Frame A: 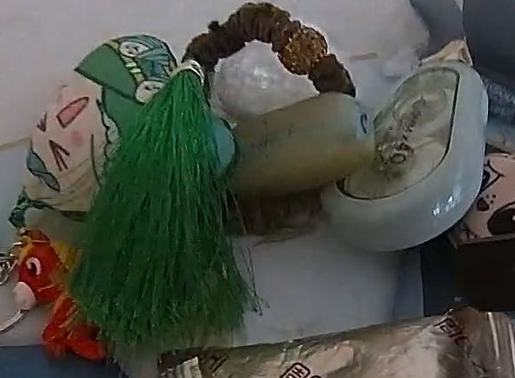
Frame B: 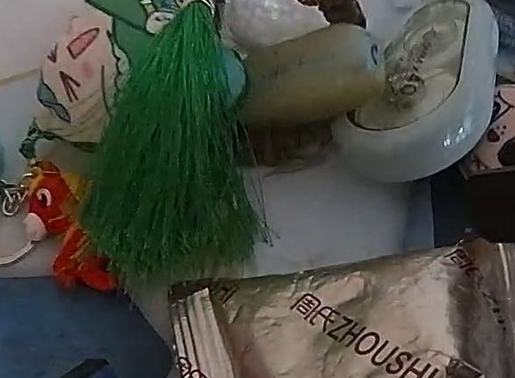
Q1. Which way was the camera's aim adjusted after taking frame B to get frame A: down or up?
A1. Up

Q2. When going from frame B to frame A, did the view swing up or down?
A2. Up

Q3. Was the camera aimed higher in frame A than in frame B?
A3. Yes

